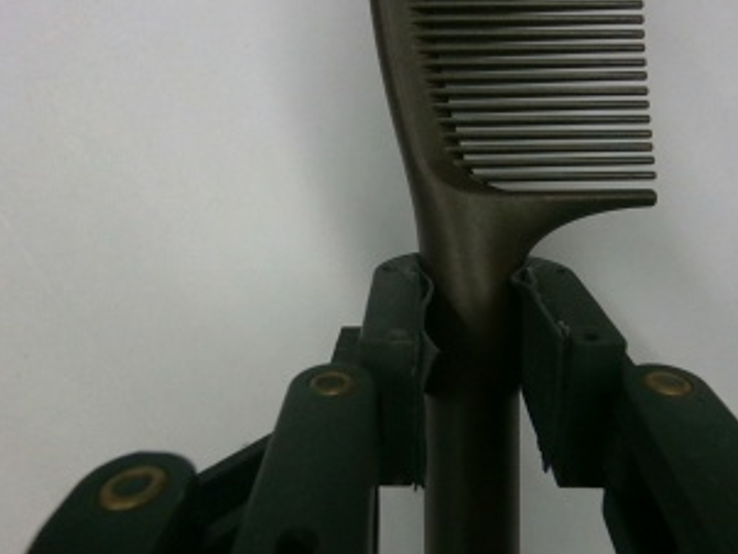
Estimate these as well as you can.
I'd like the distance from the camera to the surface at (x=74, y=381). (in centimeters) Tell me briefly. Seen from the camera, the surface at (x=74, y=381) lies at a depth of 14.3cm.
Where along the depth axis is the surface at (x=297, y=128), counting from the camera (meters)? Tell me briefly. The surface at (x=297, y=128) has a depth from the camera of 0.145m.
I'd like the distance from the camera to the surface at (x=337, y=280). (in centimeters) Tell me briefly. The camera is separated from the surface at (x=337, y=280) by 14.0cm.
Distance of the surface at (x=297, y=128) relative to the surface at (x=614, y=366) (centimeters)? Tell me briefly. The real-world distance between the surface at (x=614, y=366) and the surface at (x=297, y=128) is approximately 10.9cm.
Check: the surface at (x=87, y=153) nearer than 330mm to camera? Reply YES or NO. YES
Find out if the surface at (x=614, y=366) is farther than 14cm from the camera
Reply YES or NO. NO
